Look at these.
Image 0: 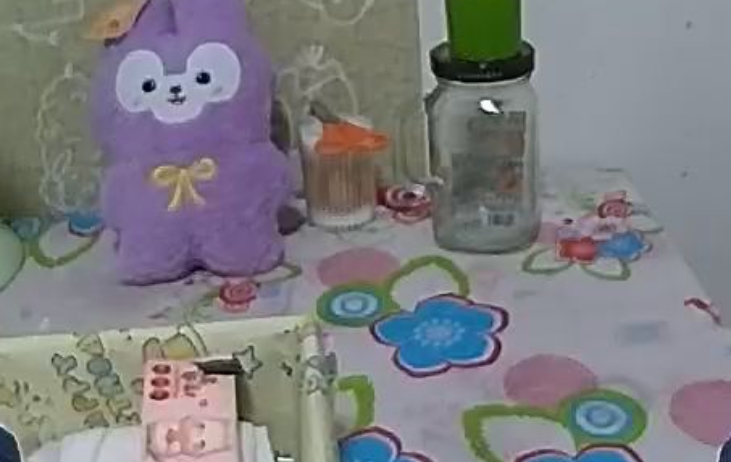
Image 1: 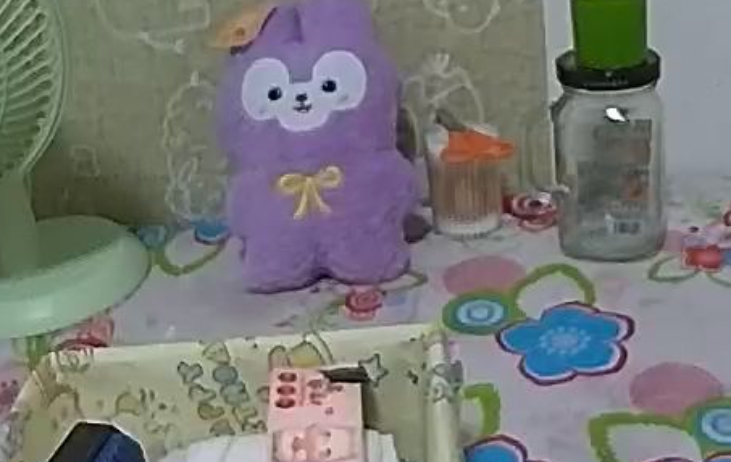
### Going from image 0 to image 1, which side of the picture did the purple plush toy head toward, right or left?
right

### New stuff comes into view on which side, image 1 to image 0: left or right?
right

